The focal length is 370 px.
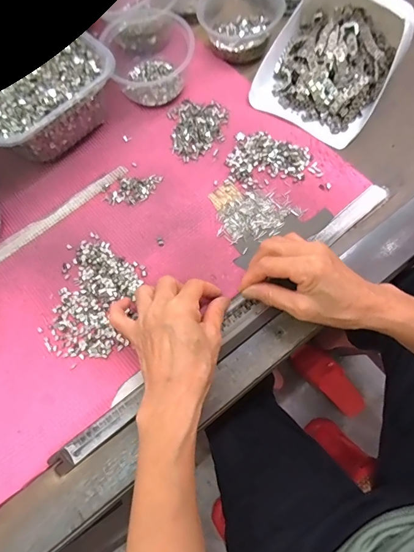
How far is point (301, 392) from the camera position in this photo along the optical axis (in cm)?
100.9

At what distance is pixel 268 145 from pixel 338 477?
1.551ft

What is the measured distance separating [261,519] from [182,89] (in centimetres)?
59.1

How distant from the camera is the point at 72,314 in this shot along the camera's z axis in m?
0.39

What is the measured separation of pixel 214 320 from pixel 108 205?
0.658 ft

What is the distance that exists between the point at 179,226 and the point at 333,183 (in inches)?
7.37

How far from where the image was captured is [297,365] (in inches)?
39.89

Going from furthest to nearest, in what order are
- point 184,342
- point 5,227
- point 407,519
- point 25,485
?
point 5,227
point 407,519
point 25,485
point 184,342

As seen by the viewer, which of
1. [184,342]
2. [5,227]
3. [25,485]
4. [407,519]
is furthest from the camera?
[5,227]

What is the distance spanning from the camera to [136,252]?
0.42 metres

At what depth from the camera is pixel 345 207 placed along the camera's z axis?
1.376ft

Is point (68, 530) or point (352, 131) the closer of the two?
point (68, 530)

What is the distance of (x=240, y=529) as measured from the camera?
1.640 ft

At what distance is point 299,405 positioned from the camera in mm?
998

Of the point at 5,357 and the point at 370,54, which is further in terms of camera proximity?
the point at 370,54

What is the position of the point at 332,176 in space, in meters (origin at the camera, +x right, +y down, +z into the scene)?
(0.148, -0.118, 0.435)

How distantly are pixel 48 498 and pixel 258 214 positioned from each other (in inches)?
13.96

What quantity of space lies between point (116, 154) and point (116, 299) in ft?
0.64

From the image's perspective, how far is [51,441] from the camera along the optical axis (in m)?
0.35

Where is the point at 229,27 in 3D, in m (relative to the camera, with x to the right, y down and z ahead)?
(0.032, -0.361, 0.537)

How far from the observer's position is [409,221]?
414 millimetres

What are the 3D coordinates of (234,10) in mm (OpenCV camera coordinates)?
(44, -418, 584)

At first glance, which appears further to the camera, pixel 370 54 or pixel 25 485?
pixel 370 54
